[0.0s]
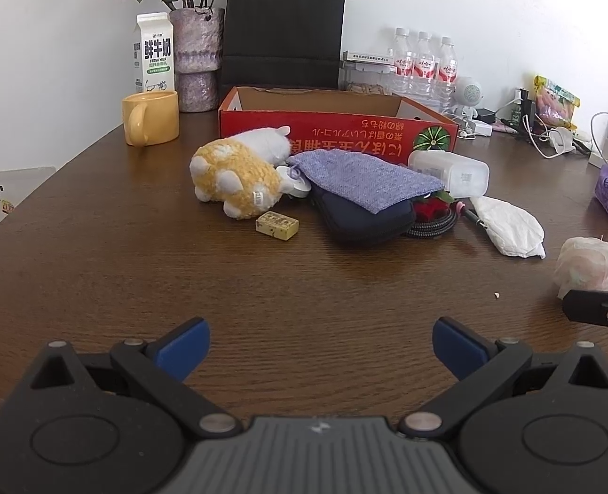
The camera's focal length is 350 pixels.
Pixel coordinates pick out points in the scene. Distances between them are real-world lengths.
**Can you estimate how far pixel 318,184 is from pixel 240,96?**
Roughly 14.5 inches

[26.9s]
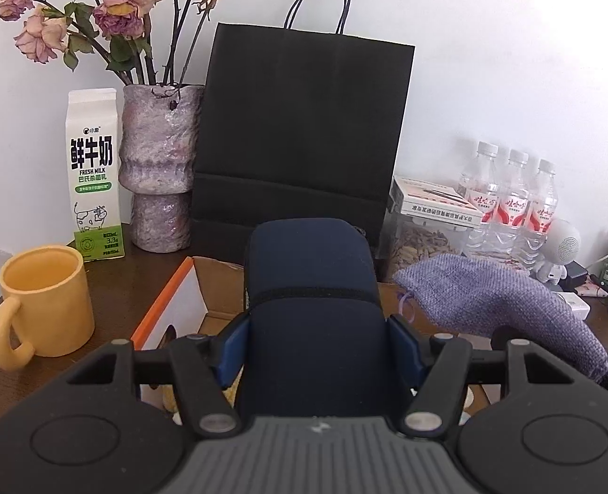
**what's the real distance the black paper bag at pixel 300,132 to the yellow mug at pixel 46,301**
Roughly 13.1 inches

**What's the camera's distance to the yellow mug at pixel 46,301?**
Roughly 9.5 inches

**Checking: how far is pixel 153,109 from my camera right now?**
Roughly 15.4 inches

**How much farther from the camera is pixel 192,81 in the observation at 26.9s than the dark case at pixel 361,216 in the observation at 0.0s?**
8.0 inches

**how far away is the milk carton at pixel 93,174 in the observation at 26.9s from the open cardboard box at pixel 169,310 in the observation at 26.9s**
Roughly 9.5 inches

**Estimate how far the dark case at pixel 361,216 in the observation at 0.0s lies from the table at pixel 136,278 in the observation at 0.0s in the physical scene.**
Roughly 7.1 inches

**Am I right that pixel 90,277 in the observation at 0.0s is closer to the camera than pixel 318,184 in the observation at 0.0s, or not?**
Yep

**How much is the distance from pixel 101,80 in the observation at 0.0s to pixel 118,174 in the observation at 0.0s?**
Roughly 22.0 inches

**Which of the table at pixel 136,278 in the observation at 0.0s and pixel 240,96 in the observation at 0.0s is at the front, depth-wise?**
The table at pixel 136,278 in the observation at 0.0s

